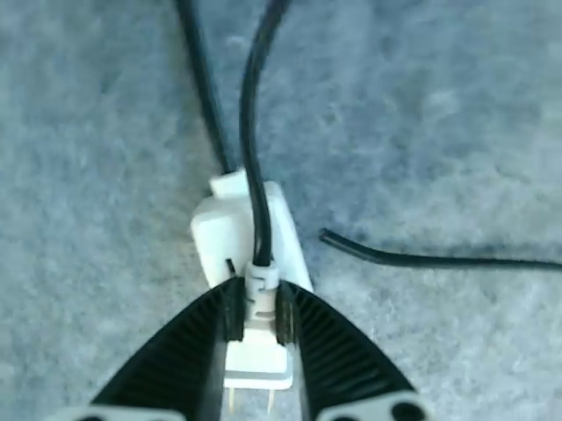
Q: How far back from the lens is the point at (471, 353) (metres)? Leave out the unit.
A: 0.202
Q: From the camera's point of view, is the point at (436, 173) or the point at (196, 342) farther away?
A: point at (436, 173)
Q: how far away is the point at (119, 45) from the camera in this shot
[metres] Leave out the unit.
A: 0.137
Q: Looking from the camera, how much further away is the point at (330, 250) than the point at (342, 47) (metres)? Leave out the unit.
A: 0.028
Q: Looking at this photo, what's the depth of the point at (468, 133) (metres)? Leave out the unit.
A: 0.159
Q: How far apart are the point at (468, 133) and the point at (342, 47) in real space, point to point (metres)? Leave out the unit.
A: 0.062
